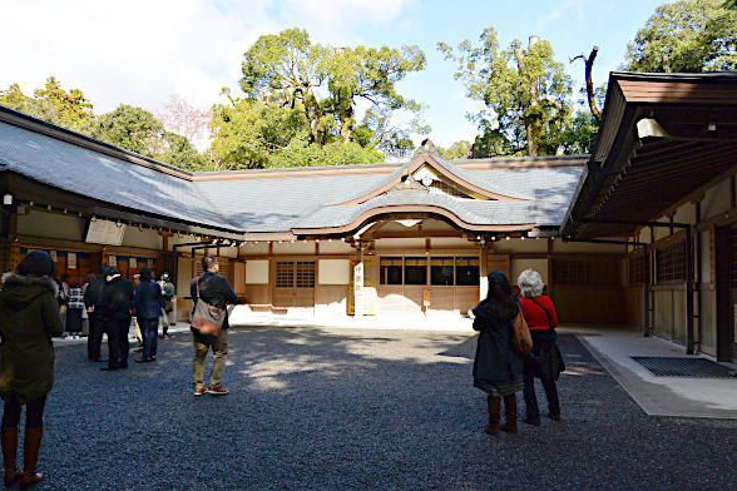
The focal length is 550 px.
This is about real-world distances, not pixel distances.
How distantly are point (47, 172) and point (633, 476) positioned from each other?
13289mm

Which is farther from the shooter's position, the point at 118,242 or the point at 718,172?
the point at 118,242

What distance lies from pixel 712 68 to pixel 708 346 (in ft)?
69.8

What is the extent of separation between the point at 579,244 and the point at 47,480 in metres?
15.7

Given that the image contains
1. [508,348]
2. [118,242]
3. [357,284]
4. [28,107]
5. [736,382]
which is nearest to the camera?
[508,348]

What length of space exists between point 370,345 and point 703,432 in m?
7.30

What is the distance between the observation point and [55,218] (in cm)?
1236

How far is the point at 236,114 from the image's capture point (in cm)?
3209

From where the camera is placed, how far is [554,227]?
1533 cm

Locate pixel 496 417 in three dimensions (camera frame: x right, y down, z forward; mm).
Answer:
(1085, 1456, 4666)

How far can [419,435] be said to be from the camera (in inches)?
184

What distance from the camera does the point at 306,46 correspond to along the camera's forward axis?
113ft

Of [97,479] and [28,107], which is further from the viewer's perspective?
[28,107]

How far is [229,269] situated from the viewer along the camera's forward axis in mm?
18860

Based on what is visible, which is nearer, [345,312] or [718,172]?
[718,172]

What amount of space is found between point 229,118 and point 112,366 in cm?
2810

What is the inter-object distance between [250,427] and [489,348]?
7.26 feet

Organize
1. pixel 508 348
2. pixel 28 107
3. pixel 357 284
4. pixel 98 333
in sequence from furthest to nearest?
pixel 28 107 > pixel 357 284 > pixel 98 333 > pixel 508 348

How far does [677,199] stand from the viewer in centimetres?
1050

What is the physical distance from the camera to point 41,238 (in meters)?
11.9

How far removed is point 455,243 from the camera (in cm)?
1784

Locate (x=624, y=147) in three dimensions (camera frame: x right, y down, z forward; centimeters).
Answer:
(243, -93, 526)

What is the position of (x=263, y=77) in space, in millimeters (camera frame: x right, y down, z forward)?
(-6686, -10768, 35391)
